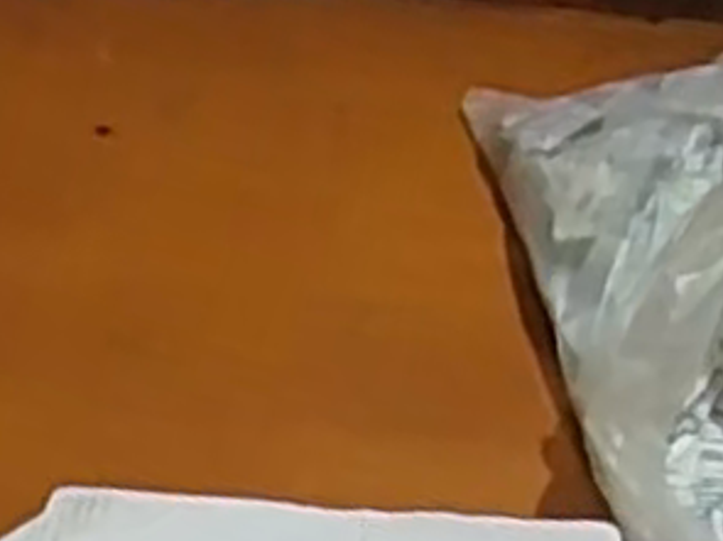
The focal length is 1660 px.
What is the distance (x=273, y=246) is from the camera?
0.689 m

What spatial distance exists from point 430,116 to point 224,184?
9.9 centimetres

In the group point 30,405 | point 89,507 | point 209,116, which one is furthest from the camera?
point 209,116

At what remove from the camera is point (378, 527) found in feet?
1.478

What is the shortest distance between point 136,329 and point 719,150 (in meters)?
0.240

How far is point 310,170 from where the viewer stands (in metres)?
0.711

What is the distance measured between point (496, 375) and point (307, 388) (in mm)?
75

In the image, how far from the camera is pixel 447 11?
800 millimetres

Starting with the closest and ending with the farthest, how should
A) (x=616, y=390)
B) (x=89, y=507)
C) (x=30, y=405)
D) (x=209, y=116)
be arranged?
(x=89, y=507) < (x=616, y=390) < (x=30, y=405) < (x=209, y=116)

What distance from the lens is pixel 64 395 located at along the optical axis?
0.636 m

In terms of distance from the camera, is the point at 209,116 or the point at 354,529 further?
the point at 209,116

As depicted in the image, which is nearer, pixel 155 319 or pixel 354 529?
pixel 354 529

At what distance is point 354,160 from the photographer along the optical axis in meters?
0.717

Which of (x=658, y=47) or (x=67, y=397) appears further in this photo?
(x=658, y=47)

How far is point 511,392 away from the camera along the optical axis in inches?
25.58

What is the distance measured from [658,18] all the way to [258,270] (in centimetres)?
24.3

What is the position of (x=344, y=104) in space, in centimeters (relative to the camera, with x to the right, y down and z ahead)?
(-0.8, -7.4, 73.8)

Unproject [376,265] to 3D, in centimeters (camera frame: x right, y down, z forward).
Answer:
(0.6, -0.2, 68.6)

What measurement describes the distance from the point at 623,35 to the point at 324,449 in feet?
0.872

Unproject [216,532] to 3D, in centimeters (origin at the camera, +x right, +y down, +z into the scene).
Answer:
(-3.9, 7.0, 44.3)

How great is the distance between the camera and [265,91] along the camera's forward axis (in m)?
0.740

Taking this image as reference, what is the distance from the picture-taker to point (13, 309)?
65.3cm

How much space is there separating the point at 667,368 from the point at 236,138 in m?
0.232
